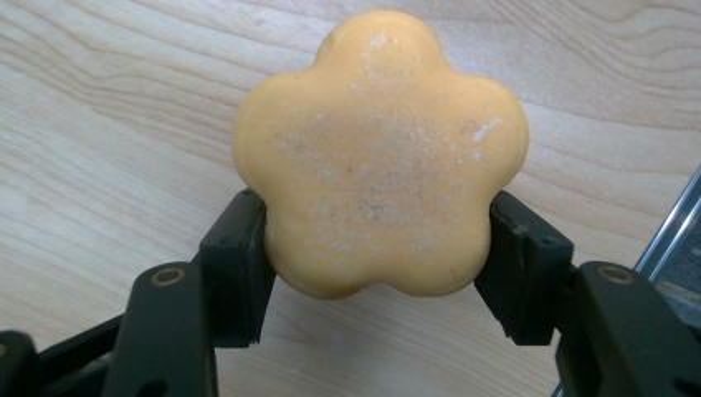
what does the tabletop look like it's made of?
It looks like pale wood or a wood-grain laminate.
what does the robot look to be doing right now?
gripping or picking up an object
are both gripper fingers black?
yes, both black
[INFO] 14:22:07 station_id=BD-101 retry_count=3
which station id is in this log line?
The station id is BD-101.
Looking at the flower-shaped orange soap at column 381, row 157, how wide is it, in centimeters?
5.9
